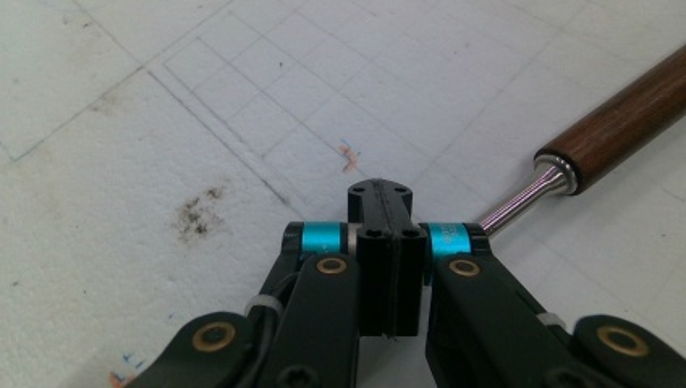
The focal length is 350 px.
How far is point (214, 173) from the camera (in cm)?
12.7
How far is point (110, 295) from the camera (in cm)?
11.2
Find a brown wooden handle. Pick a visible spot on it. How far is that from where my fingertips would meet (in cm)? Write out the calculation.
Where the fingertips would meet: pixel (375, 213), depth ≈ 11.2 cm
Brown wooden handle: pixel (625, 123), depth ≈ 10.7 cm
Forward = object depth - fingertip depth = 10.7 - 11.2 = -0.5 cm
Right of the fingertips ≈ 7.7 cm
Down from the fingertips ≈ -2.8 cm
Total distance = sqrt(forward^2 + right^2 + down^2) = sqrt((-0.5)^2 + 7.7^2 + (-2.8)^2) = 8.2 cm
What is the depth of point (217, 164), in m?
0.129
